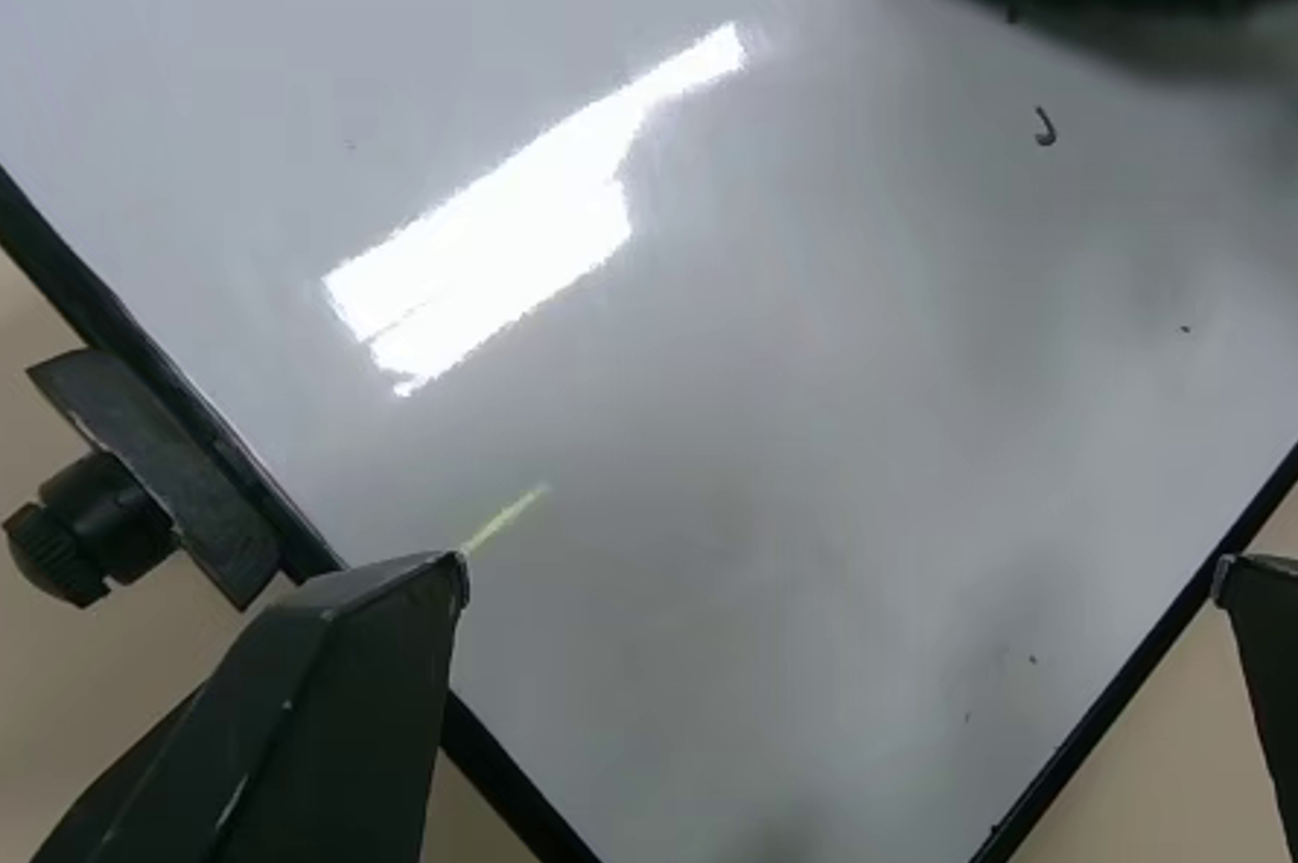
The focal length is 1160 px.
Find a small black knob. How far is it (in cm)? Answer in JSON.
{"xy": [94, 532], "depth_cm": 9.8}
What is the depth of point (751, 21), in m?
0.15
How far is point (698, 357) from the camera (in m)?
0.14
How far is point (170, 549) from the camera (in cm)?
10.4
